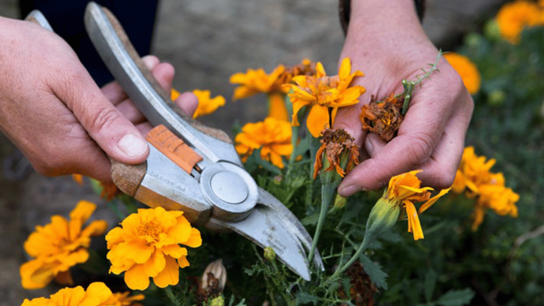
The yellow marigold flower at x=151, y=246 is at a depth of 50.5 cm.
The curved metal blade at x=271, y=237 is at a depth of 53.9 cm.
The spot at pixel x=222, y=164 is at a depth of 57.4 cm.
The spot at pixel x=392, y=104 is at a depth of 55.0 cm.
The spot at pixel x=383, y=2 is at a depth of 64.3 cm.
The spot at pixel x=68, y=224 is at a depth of 60.9 cm.
